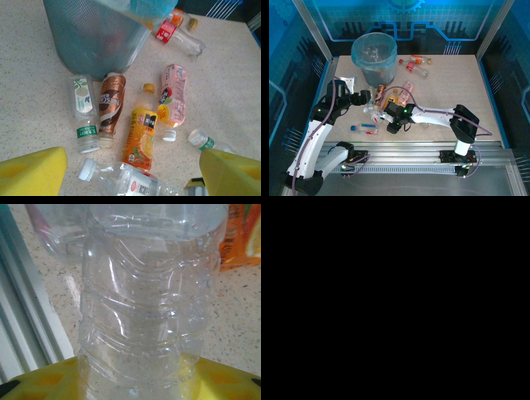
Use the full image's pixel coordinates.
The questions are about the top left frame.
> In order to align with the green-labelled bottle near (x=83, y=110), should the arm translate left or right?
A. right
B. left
B
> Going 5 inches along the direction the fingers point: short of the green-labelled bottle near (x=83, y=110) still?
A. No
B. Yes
B
